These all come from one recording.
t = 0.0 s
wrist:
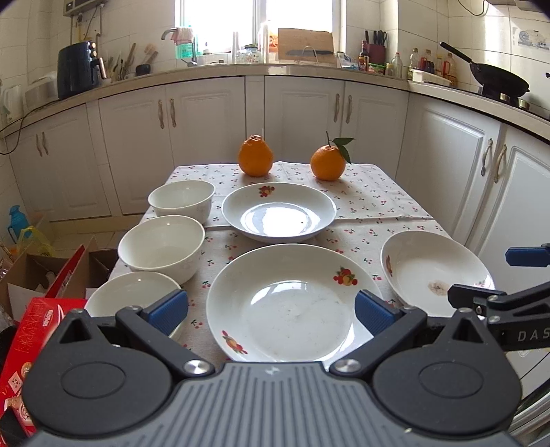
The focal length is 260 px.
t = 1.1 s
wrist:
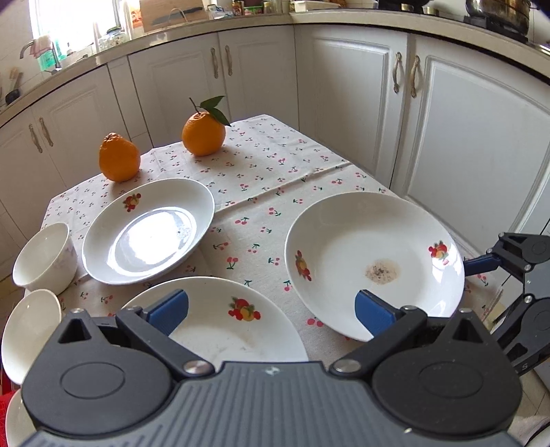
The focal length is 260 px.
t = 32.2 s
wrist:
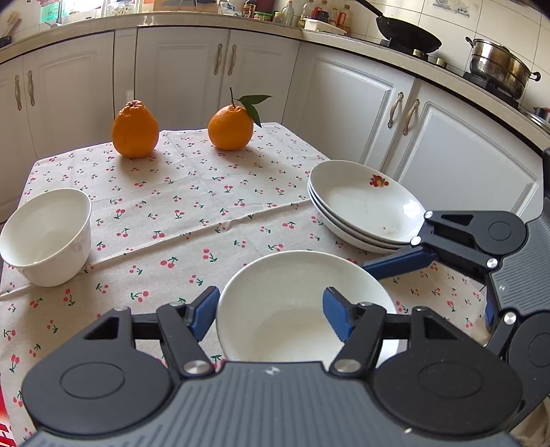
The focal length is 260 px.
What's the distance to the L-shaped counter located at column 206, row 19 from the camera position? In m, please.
I'd say 0.694 metres.
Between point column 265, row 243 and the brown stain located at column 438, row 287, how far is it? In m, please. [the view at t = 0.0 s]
Estimated: 0.259 metres.
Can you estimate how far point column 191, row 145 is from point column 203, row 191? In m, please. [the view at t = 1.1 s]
About 0.161 metres, straight-line.
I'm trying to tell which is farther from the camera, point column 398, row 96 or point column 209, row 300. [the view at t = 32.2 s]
That would be point column 398, row 96.
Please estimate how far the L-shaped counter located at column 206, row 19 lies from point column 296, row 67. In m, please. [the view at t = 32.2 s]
Best guess: 0.541 metres.
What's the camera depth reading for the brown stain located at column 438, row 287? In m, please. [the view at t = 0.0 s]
0.289 metres, roughly.
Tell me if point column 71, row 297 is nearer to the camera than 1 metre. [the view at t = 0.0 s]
Yes.
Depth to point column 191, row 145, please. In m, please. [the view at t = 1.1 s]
Close to 0.427 metres.
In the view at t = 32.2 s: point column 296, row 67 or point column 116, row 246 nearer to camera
I'd say point column 116, row 246.
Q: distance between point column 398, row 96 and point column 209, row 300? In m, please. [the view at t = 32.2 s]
The distance is about 0.915 metres.
